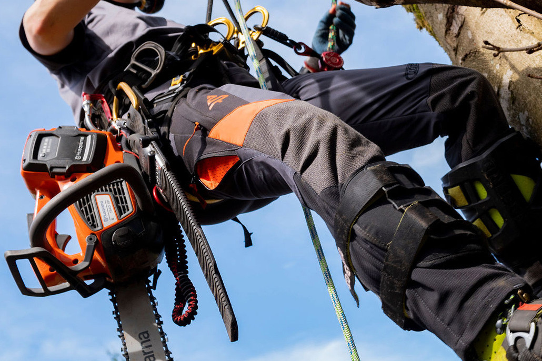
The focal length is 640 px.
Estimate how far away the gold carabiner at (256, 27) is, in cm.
313.1
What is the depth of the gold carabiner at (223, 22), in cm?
309.2
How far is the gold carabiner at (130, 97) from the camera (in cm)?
251.8
